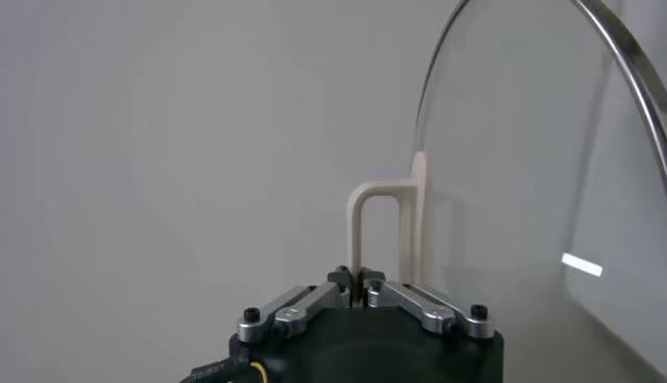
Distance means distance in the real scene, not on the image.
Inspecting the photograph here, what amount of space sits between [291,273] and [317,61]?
34.5 centimetres

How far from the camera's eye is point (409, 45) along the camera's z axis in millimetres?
486

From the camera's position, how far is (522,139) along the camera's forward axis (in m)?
0.498

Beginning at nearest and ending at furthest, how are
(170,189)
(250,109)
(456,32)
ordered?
(456,32), (250,109), (170,189)

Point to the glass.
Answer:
[521,187]

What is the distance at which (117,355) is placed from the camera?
2.230 feet

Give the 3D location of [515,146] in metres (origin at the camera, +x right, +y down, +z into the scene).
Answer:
(0.263, -0.071, 0.501)

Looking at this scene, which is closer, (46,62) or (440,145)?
(440,145)

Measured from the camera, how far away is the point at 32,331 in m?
0.692

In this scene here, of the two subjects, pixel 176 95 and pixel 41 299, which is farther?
pixel 41 299

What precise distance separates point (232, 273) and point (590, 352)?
0.613m

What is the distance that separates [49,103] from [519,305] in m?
0.849

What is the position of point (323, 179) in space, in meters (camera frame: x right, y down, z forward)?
(-0.021, -0.024, 0.544)

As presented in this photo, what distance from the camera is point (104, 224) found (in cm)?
61.1

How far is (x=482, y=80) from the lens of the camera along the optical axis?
48.6 centimetres

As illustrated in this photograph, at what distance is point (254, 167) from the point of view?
1.811 ft

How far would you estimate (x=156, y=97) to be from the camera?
21.42 inches

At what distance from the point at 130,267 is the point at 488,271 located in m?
0.628
